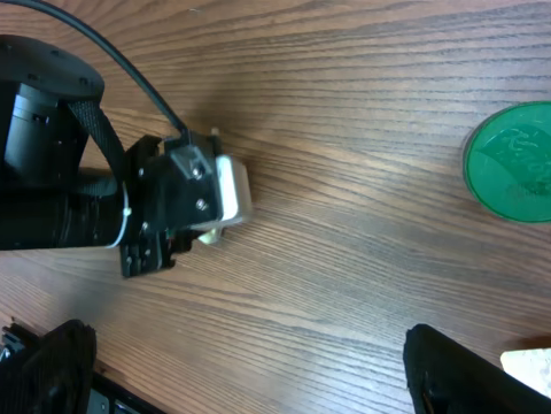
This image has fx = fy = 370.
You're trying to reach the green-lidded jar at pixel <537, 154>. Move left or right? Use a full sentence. Relative to my fingers, the green-lidded jar at pixel <537, 154> is on my right.
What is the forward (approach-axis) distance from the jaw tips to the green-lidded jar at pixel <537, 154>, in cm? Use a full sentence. Ignoring sideways offset, the green-lidded jar at pixel <537, 154> is ahead of the fingertips along the gripper's pointing direction by 11.9 centimetres.
